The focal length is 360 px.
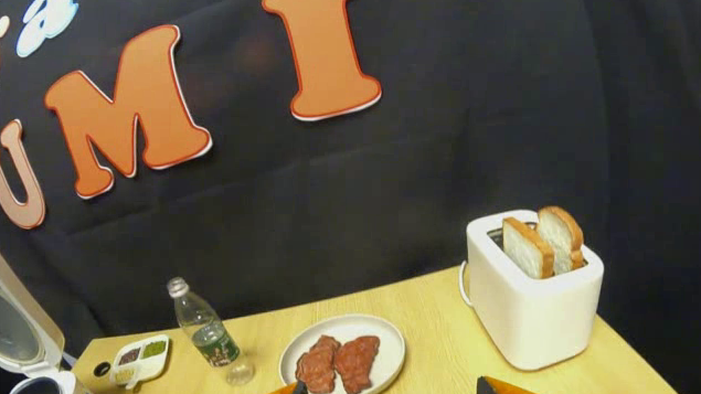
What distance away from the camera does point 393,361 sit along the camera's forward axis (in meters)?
0.462

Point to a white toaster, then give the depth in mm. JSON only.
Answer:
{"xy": [532, 301], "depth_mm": 327}

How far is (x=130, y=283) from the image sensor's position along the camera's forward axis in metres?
0.717

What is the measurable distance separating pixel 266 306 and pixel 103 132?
567mm

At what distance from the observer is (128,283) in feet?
2.351

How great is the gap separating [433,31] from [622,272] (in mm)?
733

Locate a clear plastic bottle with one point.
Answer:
(208, 333)

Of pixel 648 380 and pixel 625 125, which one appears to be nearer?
pixel 648 380

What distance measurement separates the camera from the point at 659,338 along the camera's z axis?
51.2 centimetres

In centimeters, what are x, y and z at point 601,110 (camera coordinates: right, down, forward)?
(52.8, -22.8, 59.9)

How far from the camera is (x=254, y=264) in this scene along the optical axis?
2.335 ft

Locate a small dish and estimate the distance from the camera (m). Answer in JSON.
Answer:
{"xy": [140, 360], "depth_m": 0.589}

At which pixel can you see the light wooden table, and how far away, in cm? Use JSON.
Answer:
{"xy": [647, 390], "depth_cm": 24.8}

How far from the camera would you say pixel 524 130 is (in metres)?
0.629

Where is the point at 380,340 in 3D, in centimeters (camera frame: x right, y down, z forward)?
(4.5, 25.9, 52.0)

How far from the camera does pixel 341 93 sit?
23.89 inches

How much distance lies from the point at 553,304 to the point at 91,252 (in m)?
0.936

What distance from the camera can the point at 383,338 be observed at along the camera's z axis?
0.521 meters

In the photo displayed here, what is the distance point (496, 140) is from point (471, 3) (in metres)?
0.314

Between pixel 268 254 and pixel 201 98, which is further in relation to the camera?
pixel 268 254
